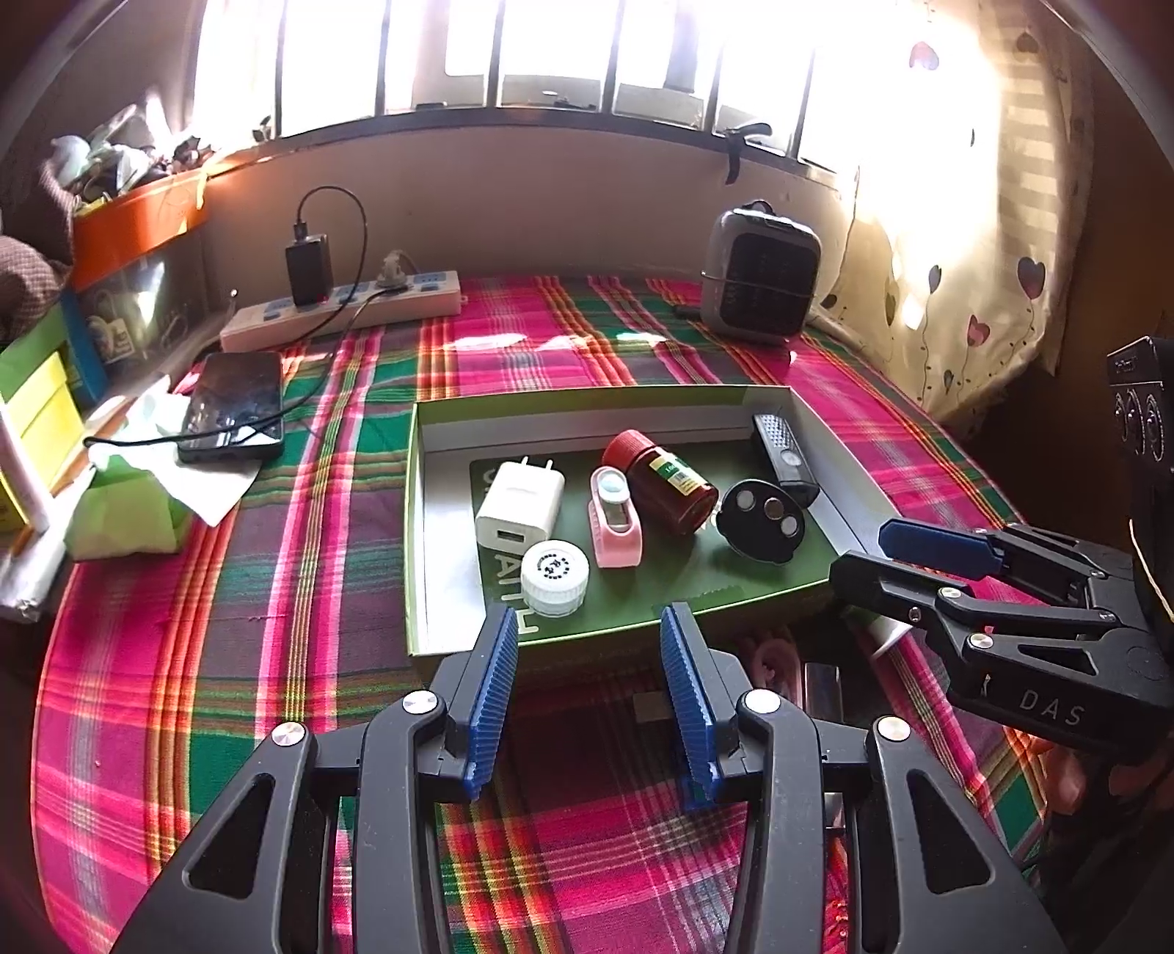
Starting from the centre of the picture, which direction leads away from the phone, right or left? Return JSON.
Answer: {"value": "right"}
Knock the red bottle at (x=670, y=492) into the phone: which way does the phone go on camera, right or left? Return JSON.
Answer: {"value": "left"}
